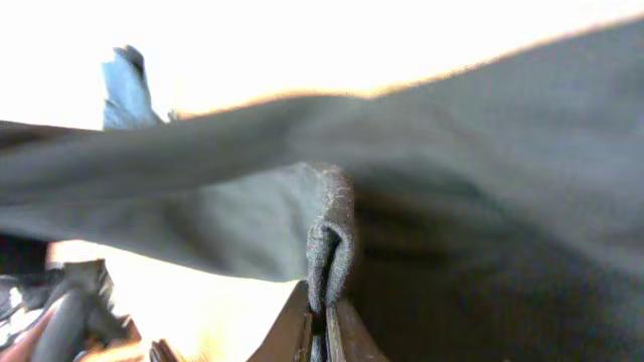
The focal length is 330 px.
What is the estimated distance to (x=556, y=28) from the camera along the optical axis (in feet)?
0.696

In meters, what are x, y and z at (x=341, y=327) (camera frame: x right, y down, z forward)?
(0.004, 0.030, 0.065)

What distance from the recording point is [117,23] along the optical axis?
0.730m

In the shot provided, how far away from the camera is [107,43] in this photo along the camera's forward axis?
732mm

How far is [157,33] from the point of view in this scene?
636mm

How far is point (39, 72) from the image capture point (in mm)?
691

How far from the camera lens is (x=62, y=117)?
2.393 feet

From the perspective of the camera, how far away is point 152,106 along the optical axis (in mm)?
619

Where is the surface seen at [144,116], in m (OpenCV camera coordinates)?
(-0.324, -0.118, 0.602)

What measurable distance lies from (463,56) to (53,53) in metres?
0.830

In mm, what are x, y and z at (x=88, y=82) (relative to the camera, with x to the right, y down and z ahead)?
(-527, -221, 737)

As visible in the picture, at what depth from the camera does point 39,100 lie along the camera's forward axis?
70.2 cm

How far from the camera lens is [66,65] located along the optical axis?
27.94 inches

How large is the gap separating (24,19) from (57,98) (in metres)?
0.156
